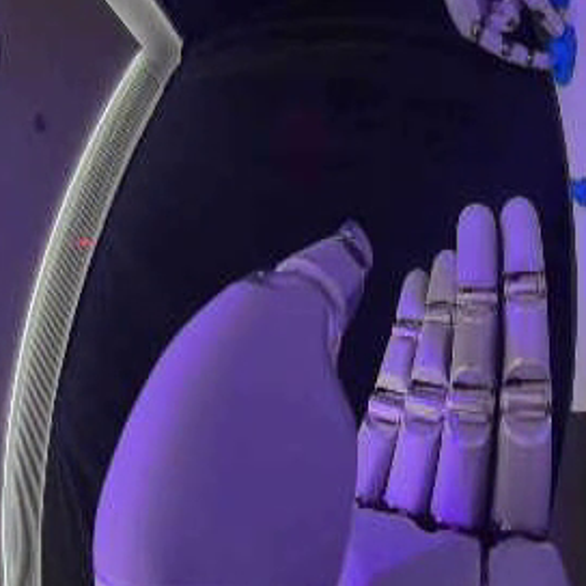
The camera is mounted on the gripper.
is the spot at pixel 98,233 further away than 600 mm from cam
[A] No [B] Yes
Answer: B
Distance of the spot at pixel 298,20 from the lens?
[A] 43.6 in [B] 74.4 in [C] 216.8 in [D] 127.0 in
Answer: A
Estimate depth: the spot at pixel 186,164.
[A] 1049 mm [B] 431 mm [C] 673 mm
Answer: A
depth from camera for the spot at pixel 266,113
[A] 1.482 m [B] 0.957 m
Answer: B
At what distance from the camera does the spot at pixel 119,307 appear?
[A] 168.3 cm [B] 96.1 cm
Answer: B
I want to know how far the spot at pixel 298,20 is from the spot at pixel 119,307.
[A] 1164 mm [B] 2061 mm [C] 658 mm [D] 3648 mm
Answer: A
